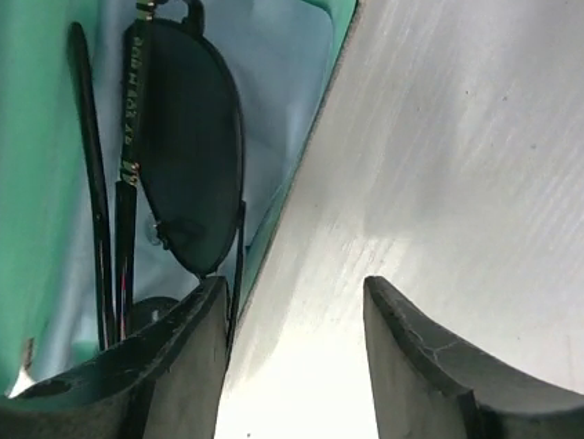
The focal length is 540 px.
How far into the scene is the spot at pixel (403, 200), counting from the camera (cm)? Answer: Around 15.8 cm.
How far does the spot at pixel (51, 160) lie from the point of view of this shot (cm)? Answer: Around 15.6 cm.
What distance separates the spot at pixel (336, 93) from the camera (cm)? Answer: Around 14.8 cm.
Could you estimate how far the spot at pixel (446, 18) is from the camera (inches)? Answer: Around 5.4 in.
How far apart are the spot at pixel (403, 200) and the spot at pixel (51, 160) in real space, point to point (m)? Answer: Around 0.103 m.
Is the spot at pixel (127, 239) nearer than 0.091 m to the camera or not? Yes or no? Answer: No.
